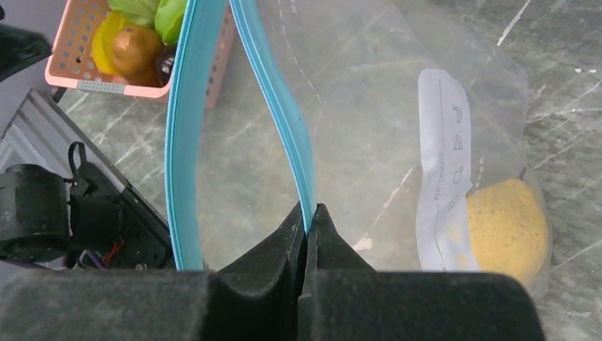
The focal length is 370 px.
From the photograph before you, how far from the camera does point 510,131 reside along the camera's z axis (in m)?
0.310

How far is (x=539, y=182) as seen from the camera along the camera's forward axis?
0.973ft

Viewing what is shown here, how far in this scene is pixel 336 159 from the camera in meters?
0.376

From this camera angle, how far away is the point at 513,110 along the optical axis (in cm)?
31.2

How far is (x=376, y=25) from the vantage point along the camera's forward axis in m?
0.374

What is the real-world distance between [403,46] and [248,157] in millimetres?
204

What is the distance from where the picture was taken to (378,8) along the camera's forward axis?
375 mm

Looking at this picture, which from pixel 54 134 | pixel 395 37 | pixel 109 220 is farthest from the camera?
pixel 54 134

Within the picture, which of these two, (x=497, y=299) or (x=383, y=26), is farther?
(x=383, y=26)

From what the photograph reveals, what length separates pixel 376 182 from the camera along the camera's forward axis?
355mm

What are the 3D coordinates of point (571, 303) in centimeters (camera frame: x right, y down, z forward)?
(21.0, 10.4, 27.4)

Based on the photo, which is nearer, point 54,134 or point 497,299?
point 497,299

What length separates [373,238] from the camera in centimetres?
34.7

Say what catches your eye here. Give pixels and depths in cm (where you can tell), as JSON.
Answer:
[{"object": "clear zip-top bag", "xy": [367, 72]}, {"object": "yellow fruit", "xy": [506, 227], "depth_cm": 27.0}]

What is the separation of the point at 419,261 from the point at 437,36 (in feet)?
0.706

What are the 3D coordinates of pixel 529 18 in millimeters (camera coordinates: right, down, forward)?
(209, -139, 320)

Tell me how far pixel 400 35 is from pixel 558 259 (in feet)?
0.809
